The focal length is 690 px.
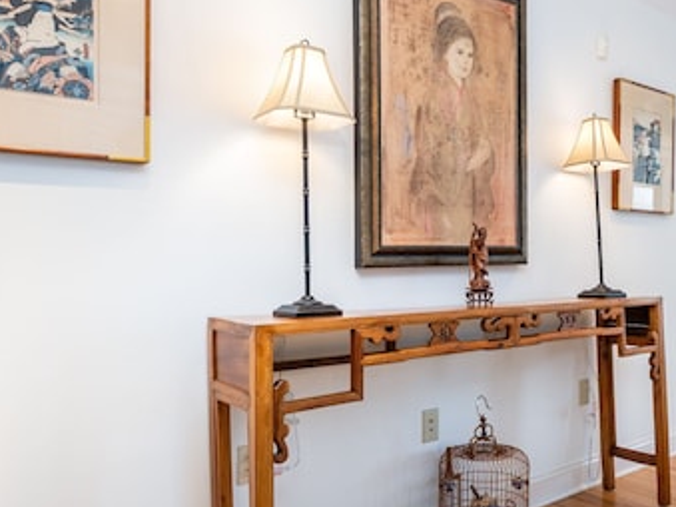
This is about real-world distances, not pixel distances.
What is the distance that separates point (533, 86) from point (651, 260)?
1.10 m

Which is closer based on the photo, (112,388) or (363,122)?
(112,388)

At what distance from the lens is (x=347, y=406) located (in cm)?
222

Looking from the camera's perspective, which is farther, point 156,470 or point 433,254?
point 433,254

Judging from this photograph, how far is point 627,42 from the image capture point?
3.08 m

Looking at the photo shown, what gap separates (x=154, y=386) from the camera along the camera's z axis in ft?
6.21

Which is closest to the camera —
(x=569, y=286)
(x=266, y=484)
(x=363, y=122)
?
(x=266, y=484)

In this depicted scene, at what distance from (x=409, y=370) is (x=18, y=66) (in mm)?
1394

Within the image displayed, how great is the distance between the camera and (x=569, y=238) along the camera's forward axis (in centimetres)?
283

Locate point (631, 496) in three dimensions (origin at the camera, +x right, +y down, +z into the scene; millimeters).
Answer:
(1232, 1024, 2709)

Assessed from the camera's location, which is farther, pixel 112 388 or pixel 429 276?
pixel 429 276

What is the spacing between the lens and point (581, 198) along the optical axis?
2877mm

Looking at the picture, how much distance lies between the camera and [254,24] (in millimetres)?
2074

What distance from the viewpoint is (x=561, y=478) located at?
2.75 m

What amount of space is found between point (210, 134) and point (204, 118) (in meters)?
0.04

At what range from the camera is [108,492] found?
5.98 ft

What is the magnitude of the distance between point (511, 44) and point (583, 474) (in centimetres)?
181

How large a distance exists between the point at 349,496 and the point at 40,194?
1234mm

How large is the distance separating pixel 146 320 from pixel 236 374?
0.96 ft

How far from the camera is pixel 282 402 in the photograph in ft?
5.62

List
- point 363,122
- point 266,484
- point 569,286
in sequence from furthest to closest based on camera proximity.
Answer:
point 569,286
point 363,122
point 266,484

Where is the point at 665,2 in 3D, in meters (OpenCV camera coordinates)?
(1.54, -1.19, 3.14)

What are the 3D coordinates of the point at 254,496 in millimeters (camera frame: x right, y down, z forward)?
(-191, 572, 1653)
